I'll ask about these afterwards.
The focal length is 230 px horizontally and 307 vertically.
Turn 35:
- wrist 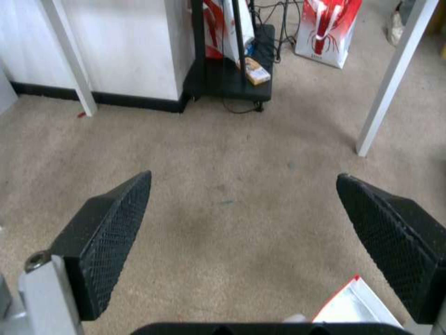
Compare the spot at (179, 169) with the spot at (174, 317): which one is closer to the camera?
the spot at (174, 317)
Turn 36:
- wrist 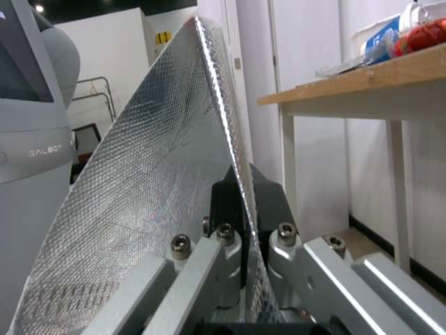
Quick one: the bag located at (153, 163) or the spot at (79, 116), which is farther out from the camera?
the spot at (79, 116)
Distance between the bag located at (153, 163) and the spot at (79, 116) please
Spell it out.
three hundred thirty-five centimetres
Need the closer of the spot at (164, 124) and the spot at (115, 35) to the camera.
the spot at (164, 124)
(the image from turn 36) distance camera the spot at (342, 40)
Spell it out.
one hundred twenty-nine centimetres
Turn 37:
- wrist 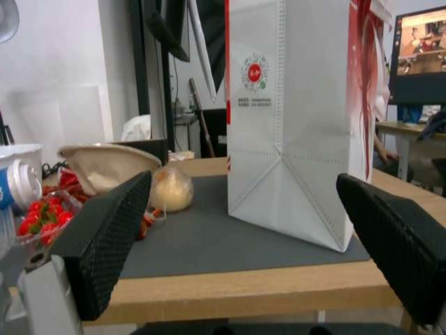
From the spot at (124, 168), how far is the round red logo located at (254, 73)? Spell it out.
twenty-nine centimetres
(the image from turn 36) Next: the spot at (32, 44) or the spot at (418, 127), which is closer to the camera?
the spot at (32, 44)
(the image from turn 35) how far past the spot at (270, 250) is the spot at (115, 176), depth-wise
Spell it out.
eighteen centimetres
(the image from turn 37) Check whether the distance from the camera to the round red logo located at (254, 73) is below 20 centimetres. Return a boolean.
false
